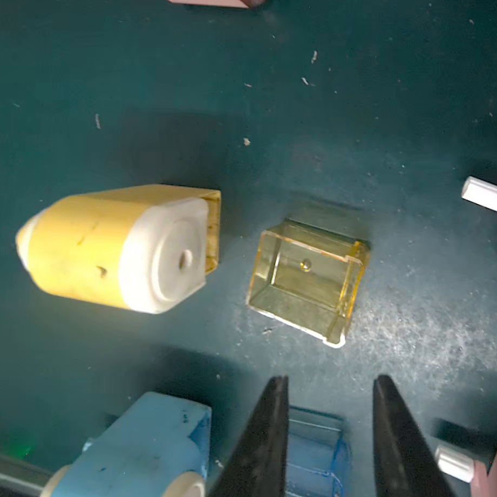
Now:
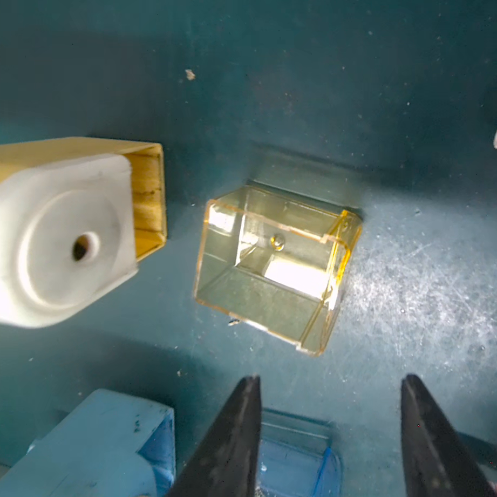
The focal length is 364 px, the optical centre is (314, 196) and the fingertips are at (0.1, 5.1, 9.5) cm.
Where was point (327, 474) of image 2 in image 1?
[338, 462]
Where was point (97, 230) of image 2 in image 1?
[191, 249]
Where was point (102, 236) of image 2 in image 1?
[193, 253]
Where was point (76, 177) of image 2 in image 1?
[182, 212]
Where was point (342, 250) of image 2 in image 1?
[356, 270]
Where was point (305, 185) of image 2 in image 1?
[328, 223]
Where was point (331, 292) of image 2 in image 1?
[347, 303]
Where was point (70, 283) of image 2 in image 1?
[175, 284]
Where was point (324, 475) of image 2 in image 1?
[336, 463]
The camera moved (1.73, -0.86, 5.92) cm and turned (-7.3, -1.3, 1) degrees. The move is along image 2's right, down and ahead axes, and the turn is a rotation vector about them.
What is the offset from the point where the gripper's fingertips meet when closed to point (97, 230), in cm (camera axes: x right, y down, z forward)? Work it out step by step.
Match in image 1: (191, 249)
Lens distortion: small
Without the rotation = (191, 249) rotated by (7.3, 1.3, -1) degrees = (202, 204)
Disparity in x = 202 - 97 = 105 px
Pixels from centre = 202 - 314 = -112 px
Depth = (focal length * move right - pixels from centre * move ahead) / disparity = (364 * 1.73 - (-112) * 5.92) / 105 = (629.72 - (-663.04)) / 105 = 1292.76 / 105 = 12.3 cm
Right of the camera = (x - centre x) * depth / focal length = (97 - 314) * 12.3 / 364 = -7.3 cm
Down from the camera = (y - centre y) * depth / focal length = (230 - 196) * 12.3 / 364 = 1.1 cm
Offset = (right, down, depth) - fingertips = (-7.3, 1.1, 12.3) - (0.1, 5.1, 9.5) = (-7.4, -4.0, 2.8) cm
Is that point where the fingertips would close? no
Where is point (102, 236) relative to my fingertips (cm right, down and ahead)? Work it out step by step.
Match in image 1: (193, 253)
Lens distortion: small
Without the rotation = (193, 253) rotated by (7.3, 1.3, -1) degrees = (204, 208)
Disparity in x = 204 - 102 = 102 px
Pixels from centre = 204 - 314 = -110 px
Depth = (focal length * move right - pixels from centre * move ahead) / disparity = (364 * 1.73 - (-110) * 5.92) / 102 = (629.72 - (-651.2)) / 102 = 1280.92 / 102 = 12.6 cm
Right of the camera = (x - centre x) * depth / focal length = (102 - 314) * 12.6 / 364 = -7.3 cm
Down from the camera = (y - centre y) * depth / focal length = (236 - 196) * 12.6 / 364 = 1.4 cm
Offset = (right, down, depth) - fingertips = (-7.3, 1.4, 12.6) - (0.1, 5.1, 9.5) = (-7.4, -3.7, 3.1) cm
Is that point where the fingertips would close? no
